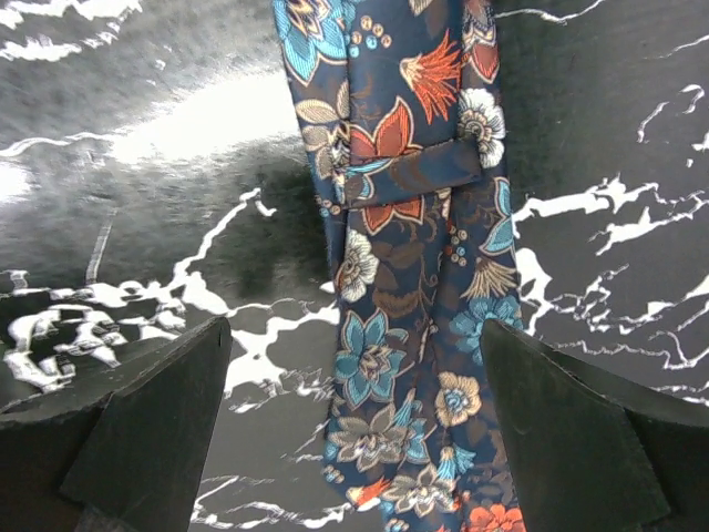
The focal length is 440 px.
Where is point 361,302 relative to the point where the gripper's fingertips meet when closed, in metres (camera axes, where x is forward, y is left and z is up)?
(0.000, -0.003, 0.009)

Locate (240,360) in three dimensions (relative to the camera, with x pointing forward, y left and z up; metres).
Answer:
(0.175, 0.048, -0.036)

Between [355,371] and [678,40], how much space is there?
0.150 metres

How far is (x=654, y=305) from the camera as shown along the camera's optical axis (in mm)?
167

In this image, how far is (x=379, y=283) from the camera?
14.6cm

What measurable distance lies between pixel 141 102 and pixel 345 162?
6.8 centimetres

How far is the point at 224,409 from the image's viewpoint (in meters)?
0.185

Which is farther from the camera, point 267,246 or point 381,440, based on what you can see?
point 381,440

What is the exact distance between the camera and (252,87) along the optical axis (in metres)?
0.135

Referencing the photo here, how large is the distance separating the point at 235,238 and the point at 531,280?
110 millimetres

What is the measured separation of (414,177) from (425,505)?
0.154 metres

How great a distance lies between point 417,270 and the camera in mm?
146

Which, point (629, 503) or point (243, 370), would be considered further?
point (243, 370)

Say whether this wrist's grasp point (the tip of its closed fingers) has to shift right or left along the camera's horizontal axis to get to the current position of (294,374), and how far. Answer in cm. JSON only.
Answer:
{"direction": "left", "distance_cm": 2.5}

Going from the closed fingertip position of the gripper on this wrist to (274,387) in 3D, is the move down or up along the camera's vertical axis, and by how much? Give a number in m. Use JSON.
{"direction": "down", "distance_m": 0.029}

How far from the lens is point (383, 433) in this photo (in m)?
0.177

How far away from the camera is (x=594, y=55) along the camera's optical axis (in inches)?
5.23

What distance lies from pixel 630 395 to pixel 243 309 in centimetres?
12.8

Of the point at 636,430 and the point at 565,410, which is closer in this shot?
the point at 636,430

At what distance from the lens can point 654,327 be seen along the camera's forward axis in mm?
171

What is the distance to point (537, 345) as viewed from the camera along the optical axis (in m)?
0.116

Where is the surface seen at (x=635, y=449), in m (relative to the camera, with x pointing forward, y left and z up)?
(0.067, -0.043, -0.028)

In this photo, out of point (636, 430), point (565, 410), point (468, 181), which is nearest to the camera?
point (636, 430)

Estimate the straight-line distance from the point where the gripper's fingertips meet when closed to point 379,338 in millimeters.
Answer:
13

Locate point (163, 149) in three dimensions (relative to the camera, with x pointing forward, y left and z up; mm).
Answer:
(142, 65, 40)

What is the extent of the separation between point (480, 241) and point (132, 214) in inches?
4.78

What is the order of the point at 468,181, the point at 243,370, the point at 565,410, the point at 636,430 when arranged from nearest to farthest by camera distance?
the point at 636,430, the point at 565,410, the point at 468,181, the point at 243,370
